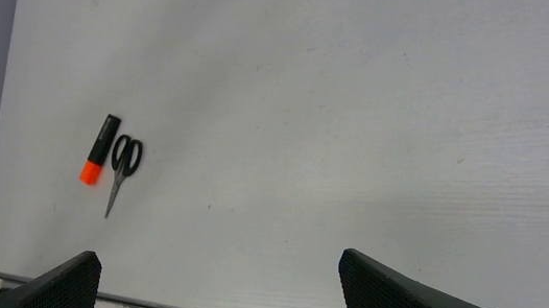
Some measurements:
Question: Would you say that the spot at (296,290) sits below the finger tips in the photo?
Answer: Yes

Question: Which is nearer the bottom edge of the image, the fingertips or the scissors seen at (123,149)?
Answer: The fingertips

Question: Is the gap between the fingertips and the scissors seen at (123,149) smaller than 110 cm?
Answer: Yes

